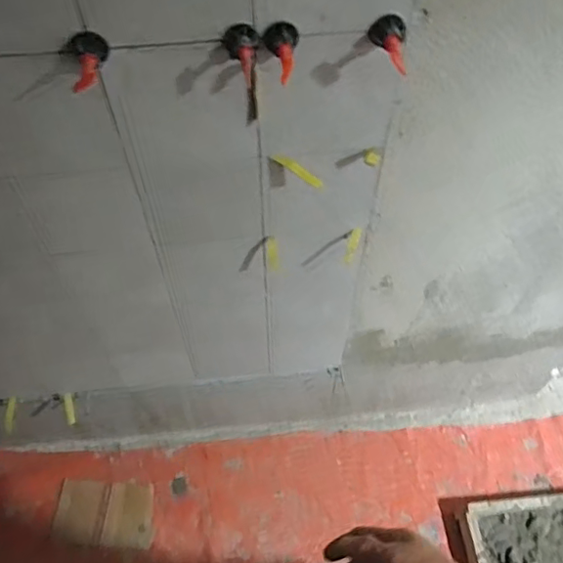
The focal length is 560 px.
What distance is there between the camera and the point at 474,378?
54.28 inches

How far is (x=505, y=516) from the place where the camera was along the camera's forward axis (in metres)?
1.34

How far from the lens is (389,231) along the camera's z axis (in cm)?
82.8

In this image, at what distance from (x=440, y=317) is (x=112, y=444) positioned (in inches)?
37.36

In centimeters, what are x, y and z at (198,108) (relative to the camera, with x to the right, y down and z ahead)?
(-8.9, -18.7, 60.4)

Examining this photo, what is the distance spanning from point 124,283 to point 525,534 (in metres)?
1.10

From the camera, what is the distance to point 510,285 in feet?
3.28

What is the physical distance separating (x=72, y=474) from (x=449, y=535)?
949 millimetres

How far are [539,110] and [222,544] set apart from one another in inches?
45.77

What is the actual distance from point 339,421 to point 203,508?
419 millimetres

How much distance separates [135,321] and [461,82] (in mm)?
612

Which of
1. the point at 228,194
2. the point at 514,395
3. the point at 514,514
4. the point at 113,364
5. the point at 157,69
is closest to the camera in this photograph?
the point at 157,69

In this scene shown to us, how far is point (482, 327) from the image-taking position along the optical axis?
3.689 ft

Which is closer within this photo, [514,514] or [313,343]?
[313,343]

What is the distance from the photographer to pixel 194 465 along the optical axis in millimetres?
1457

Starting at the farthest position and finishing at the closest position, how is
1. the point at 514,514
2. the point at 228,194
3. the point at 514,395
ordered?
1. the point at 514,395
2. the point at 514,514
3. the point at 228,194

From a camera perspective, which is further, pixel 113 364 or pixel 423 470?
pixel 423 470

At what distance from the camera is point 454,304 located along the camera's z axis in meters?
1.02

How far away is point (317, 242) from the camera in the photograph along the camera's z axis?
2.615 ft

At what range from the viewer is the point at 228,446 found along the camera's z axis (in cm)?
147.6

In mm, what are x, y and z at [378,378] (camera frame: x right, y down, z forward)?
(223, 223, 1283)

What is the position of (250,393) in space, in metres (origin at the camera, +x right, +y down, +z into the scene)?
(-0.071, 0.257, 1.284)

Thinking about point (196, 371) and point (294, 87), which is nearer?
point (294, 87)
